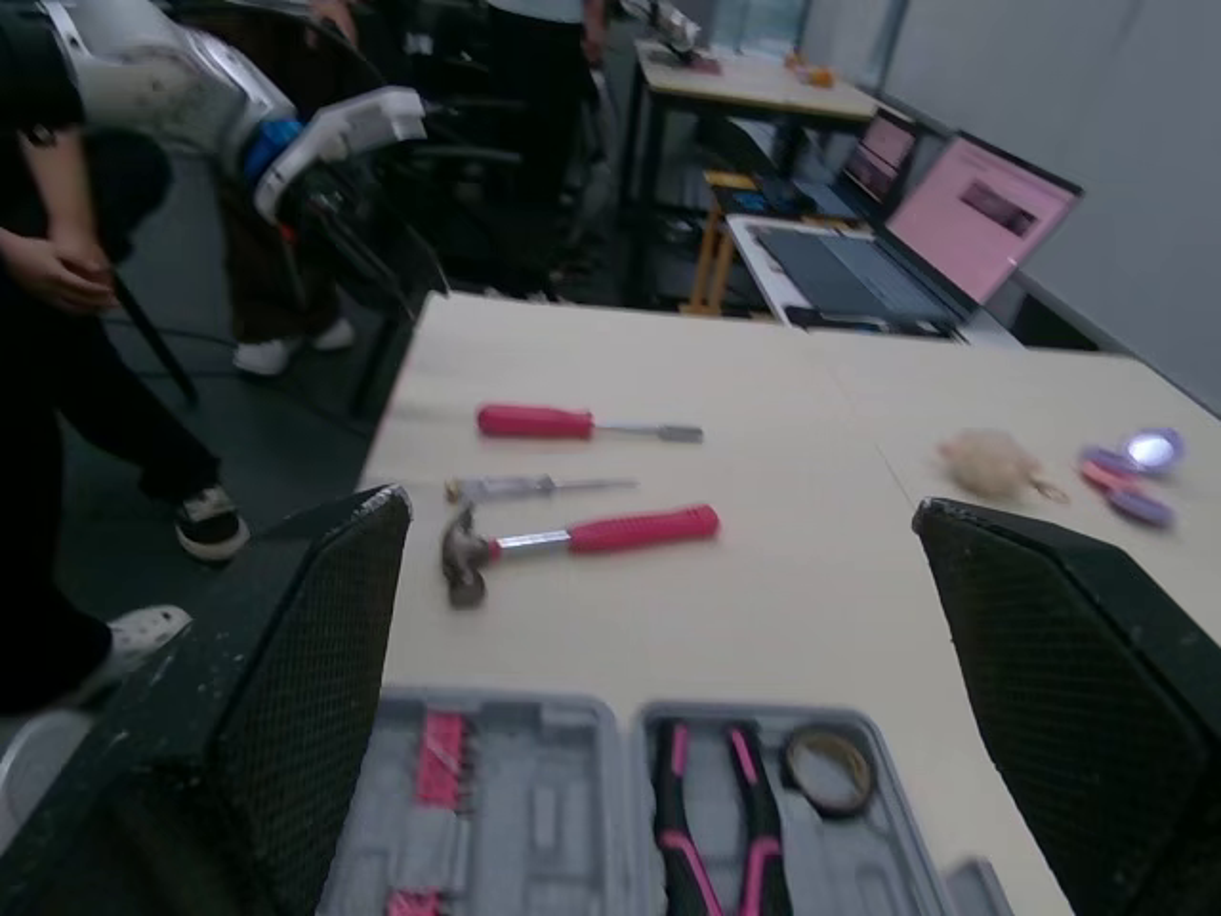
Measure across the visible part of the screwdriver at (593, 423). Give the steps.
Actual size ≈ 17.3 cm
Opposite edges: (477, 419), (698, 428)
Apparent size = √((698 - 477)² + (428 - 419)²) = 221 px
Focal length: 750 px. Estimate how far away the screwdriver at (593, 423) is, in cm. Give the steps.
Depth = focal length · actual size / apparent size = 750 · 17.3 / 221 = 58.7 cm
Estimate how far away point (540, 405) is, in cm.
61.4
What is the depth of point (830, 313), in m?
1.052
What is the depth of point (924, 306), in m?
1.114
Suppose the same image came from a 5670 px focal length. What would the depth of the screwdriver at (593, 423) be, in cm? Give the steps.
Depth = focal length · actual size / apparent size = 5670 · 17.3 / 221 = 443.9 cm
